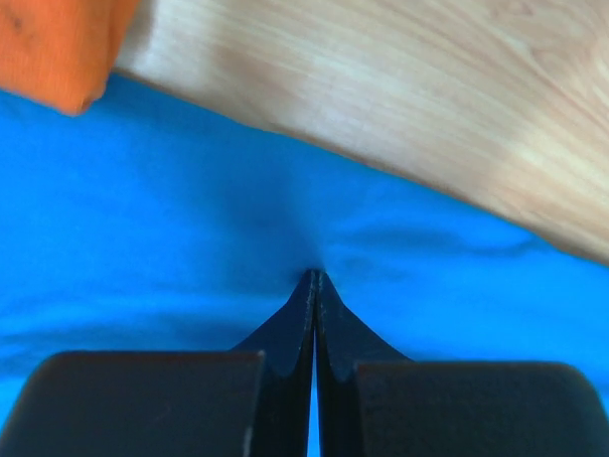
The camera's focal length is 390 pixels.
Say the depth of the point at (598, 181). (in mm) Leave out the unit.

151

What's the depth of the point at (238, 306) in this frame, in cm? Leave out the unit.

15.0

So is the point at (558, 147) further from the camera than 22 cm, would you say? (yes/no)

no

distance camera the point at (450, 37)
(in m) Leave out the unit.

0.112

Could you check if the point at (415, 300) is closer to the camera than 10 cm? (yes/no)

no

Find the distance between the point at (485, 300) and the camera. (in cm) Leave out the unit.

17.4

